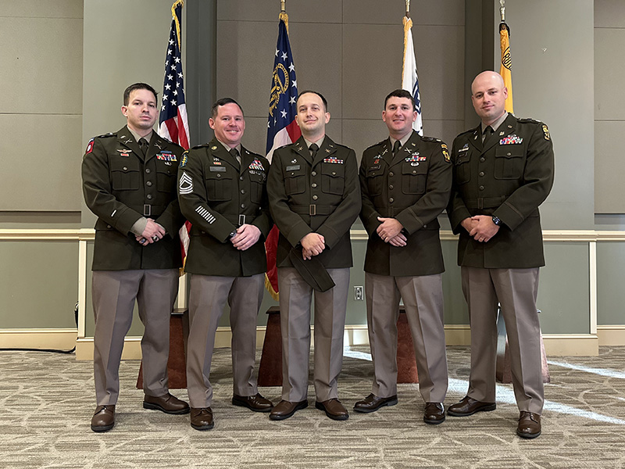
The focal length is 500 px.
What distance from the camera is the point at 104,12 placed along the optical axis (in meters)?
3.88

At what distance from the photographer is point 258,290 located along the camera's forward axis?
8.67 ft

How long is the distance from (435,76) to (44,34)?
3.48m

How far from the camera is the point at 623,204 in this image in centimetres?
449

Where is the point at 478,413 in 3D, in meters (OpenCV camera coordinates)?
(0.88, 0.94, 2.61)

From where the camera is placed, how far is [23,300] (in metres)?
4.28

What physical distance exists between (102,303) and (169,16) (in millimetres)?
2511

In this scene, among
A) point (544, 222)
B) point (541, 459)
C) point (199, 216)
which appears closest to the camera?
point (541, 459)

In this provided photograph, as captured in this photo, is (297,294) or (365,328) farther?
(365,328)

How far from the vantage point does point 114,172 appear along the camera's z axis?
99.2 inches

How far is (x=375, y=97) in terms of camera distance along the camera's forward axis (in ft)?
14.9

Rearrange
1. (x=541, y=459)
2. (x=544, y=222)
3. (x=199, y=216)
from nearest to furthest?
(x=541, y=459), (x=199, y=216), (x=544, y=222)

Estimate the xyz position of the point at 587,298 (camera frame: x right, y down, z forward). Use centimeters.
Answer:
(225, 52, 406)

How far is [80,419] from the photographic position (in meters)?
2.58

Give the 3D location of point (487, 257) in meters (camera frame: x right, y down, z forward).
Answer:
(0.87, 0.11, 2.45)

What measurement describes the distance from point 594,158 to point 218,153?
345cm

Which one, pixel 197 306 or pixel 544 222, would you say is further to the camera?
pixel 544 222

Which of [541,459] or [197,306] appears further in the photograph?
[197,306]

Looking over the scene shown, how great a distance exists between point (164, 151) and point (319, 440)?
1.66 m

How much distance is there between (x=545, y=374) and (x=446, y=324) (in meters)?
1.26

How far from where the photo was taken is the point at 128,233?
8.14 ft

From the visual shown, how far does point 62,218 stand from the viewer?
14.2ft

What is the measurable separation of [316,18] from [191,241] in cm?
286
